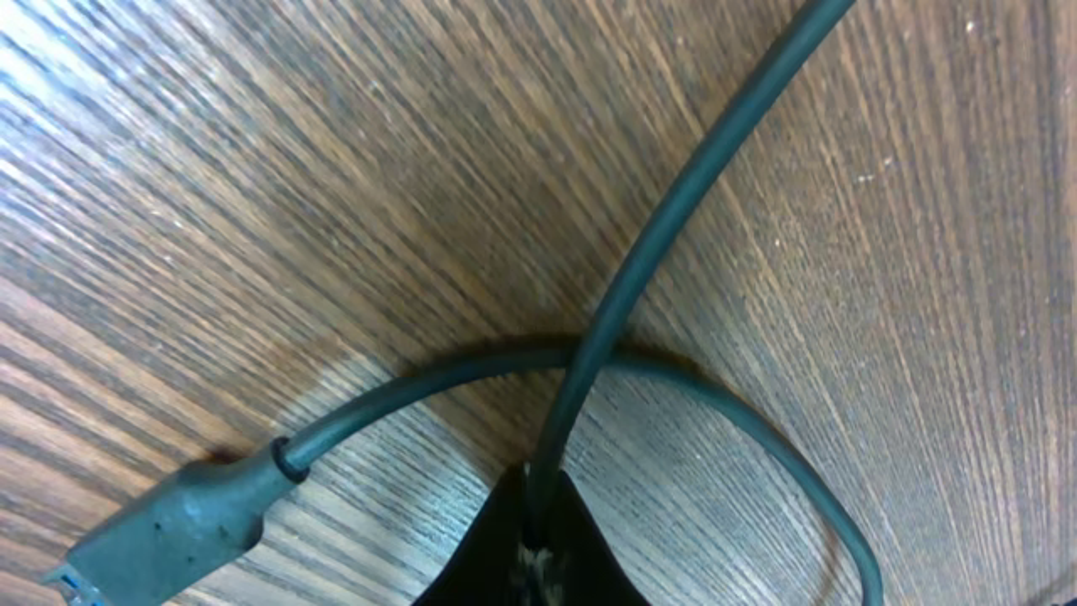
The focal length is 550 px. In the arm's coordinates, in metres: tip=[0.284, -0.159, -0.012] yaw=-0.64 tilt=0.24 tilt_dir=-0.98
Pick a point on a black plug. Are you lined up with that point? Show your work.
Black plug: at (185, 529)
Where the gripper would land: (530, 485)
Gap right in the image ~ -0.052 m
Gap up in the image ~ 0.008 m (measured parallel to the ground, though from here the point appears below the landing spot)
Image right, in the arm's axes = (cos(yaw), sin(yaw)) = (cos(-0.64), sin(-0.64)) = (0.802, -0.597)
Image up, in the arm's axes = (-sin(yaw), cos(yaw)) = (0.597, 0.802)
Move = gap right * image right + gap up * image up = -0.052 * (0.802, -0.597) + 0.008 * (0.597, 0.802) = (-0.037, 0.037) m
New position = tip + move = (0.284, -0.159) + (-0.037, 0.037) = (0.247, -0.122) m
Length of the move = sqrt((-0.037)**2 + 0.037**2) = 0.052 m
Lined up (within 0.02 m)? 0.052 >= 0.02, so no
